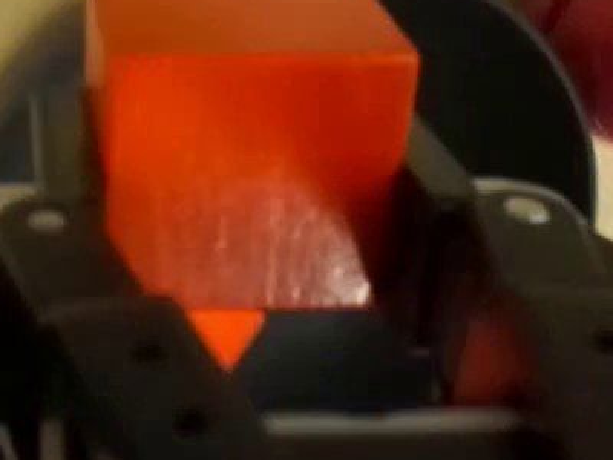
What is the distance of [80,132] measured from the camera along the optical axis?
14.7 cm

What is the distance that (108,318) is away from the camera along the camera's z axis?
0.324 ft

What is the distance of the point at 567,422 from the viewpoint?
3.67 inches

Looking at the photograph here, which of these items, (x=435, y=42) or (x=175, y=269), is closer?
(x=175, y=269)

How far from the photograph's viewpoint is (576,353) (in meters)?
0.10

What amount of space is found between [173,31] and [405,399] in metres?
0.21

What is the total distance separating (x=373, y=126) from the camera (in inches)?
5.83

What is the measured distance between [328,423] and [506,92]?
0.757 ft

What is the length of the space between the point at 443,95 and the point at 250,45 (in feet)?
0.61

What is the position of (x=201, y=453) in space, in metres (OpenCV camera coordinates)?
(-0.008, 0.016, 0.083)

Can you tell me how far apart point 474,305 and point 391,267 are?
0.086 feet

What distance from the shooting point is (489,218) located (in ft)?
0.44

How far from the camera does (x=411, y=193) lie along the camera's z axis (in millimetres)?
149

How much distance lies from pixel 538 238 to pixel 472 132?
0.20 metres

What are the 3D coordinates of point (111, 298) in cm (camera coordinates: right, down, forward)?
(-1.8, 0.6, 10.5)

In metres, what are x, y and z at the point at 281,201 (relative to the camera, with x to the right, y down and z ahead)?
(-0.003, -0.004, 0.150)

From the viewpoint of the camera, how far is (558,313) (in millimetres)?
108

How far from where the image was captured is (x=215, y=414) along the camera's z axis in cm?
8.9
